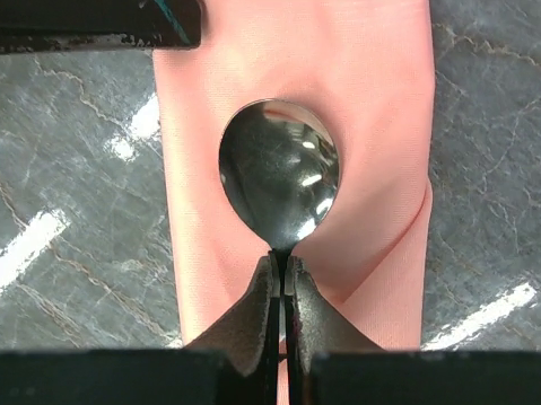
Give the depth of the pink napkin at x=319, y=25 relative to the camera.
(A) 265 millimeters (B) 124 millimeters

(B) 124 millimeters

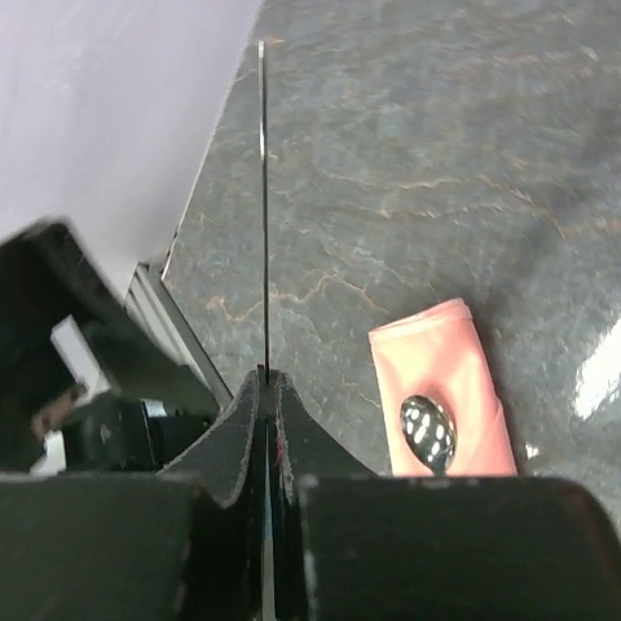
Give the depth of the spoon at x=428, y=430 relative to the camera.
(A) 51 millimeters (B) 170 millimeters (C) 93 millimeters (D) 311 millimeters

(D) 311 millimeters

